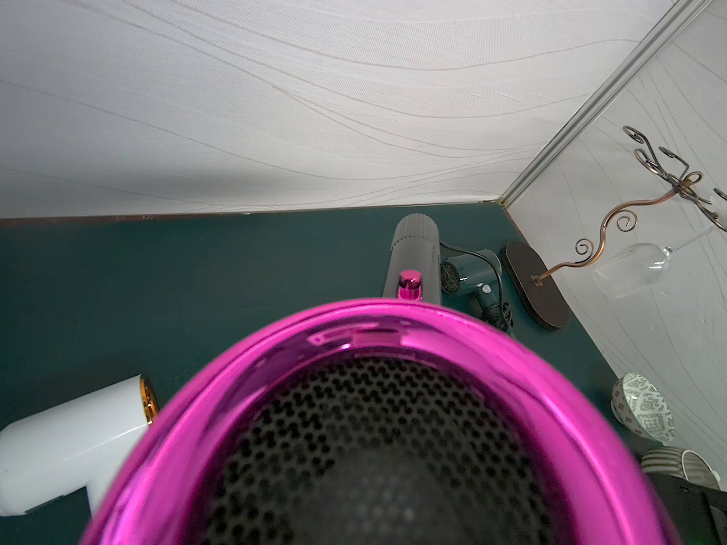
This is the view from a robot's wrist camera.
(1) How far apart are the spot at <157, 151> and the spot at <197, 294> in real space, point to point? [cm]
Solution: 18.4
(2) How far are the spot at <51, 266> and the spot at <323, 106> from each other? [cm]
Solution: 40.3
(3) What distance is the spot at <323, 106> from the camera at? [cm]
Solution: 44.1
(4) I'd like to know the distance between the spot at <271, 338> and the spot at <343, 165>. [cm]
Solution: 51.8
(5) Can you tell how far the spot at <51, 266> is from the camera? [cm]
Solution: 40.7
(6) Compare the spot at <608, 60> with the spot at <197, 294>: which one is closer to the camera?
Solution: spot at <197, 294>
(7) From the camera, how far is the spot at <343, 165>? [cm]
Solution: 55.1
